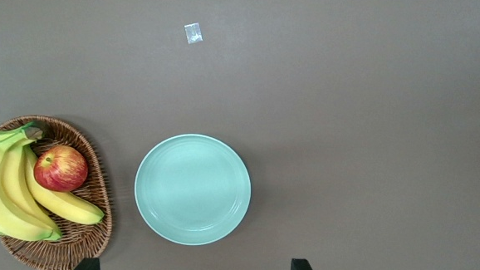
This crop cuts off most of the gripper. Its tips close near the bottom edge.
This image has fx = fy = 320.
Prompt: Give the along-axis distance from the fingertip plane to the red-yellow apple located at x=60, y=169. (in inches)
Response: 13.1

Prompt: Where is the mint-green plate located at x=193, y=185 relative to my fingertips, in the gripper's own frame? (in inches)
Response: left: 1.3, then down: 1.9, then forward: 15.9

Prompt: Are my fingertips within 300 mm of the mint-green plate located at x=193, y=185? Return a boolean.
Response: False

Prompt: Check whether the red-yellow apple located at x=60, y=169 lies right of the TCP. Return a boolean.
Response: False

